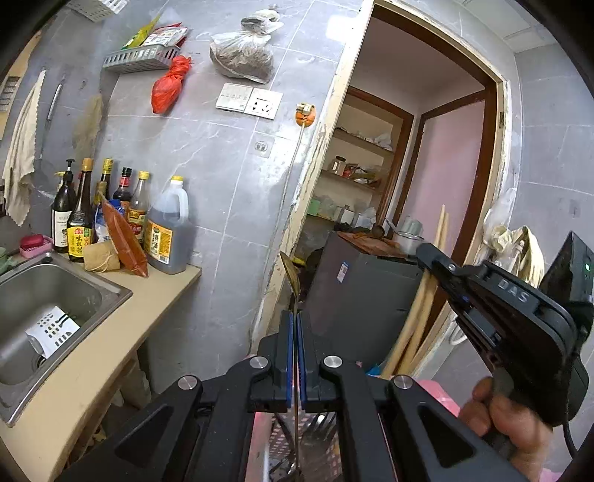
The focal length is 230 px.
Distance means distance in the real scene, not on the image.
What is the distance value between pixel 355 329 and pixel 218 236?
0.90 m

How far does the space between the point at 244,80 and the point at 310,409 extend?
701mm

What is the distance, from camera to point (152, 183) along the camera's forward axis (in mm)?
562

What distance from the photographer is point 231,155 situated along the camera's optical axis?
558 mm

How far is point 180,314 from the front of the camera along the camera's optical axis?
693mm

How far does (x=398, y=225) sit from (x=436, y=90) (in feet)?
4.24

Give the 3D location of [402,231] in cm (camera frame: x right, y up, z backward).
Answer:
(67.1, 16.3, -128.3)

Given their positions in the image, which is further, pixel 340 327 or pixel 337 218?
pixel 337 218

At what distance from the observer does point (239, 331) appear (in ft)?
2.37

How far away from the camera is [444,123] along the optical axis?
1173mm

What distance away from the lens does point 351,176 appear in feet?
6.06

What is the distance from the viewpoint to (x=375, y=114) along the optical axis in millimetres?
1692

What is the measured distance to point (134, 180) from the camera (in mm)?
551

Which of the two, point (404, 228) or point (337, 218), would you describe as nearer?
point (404, 228)

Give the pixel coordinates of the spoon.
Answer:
(290, 273)

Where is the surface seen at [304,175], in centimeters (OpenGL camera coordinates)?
(3.1, 22.7, -59.5)

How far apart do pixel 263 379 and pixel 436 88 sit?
7.449 ft

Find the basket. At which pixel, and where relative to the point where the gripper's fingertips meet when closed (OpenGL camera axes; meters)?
(322, 447), offset (0.024, -0.122, -0.010)

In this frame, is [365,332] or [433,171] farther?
[433,171]
